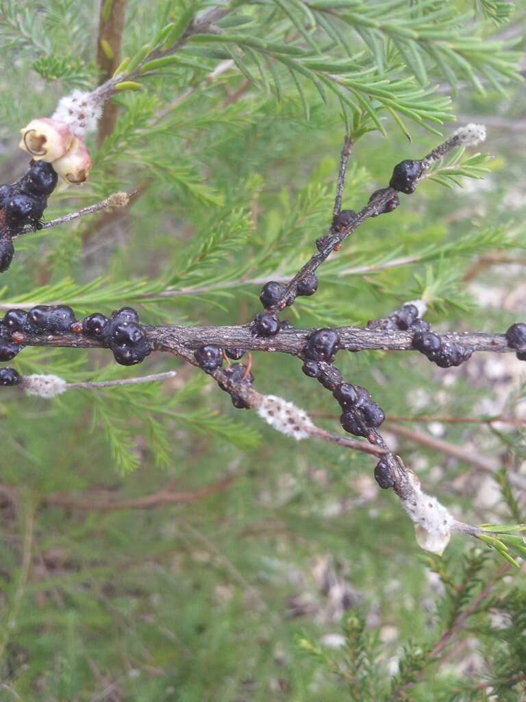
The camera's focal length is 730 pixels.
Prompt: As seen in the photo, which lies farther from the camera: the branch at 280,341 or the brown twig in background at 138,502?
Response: The brown twig in background

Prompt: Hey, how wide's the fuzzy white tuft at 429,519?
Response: 0.6 cm

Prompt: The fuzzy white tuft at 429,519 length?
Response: 1.3 cm

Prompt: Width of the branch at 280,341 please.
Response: 0.4 cm

